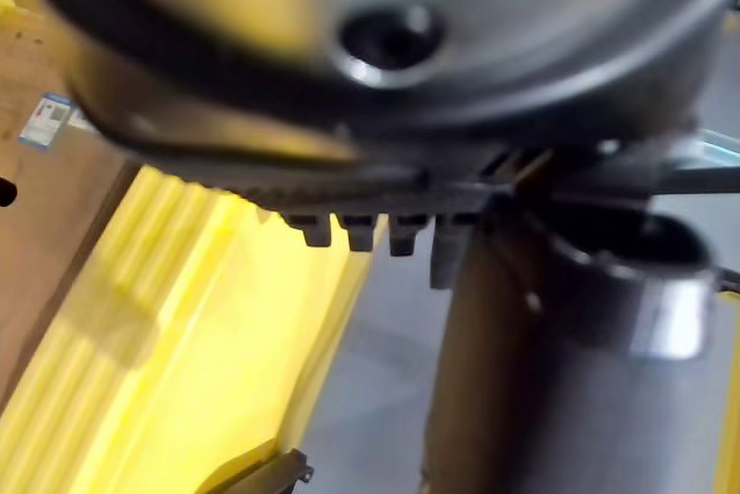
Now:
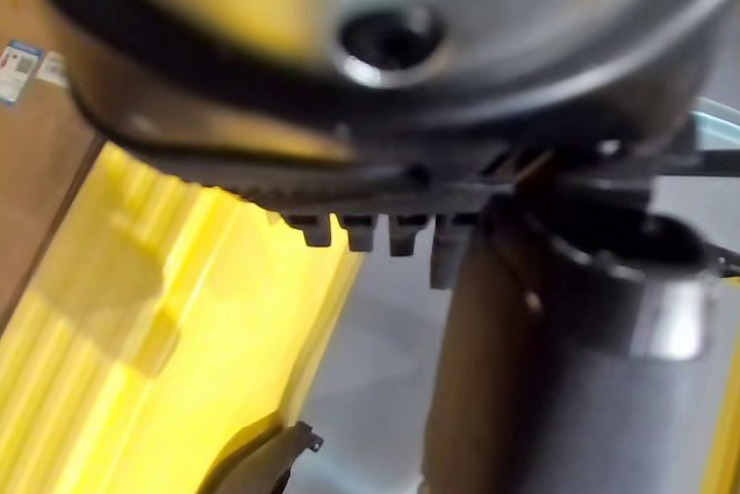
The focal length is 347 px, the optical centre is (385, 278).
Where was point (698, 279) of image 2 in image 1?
on the gripper
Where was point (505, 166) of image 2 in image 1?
on the gripper
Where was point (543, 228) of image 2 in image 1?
on the gripper
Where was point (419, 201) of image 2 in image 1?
on the gripper
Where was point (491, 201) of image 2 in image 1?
on the gripper
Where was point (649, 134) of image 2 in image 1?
on the gripper
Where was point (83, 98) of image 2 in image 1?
on the gripper
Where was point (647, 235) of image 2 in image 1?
on the gripper
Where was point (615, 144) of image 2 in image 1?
on the gripper
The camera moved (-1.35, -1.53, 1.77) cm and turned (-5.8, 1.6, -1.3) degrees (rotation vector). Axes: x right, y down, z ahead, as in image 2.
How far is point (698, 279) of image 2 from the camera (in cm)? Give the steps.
Same point in image 1: it moves with the camera, so can't triangulate
Depth ≈ 4.2 cm
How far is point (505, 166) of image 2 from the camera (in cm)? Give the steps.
Same point in image 1: it moves with the camera, so can't triangulate
Depth ≈ 5.6 cm
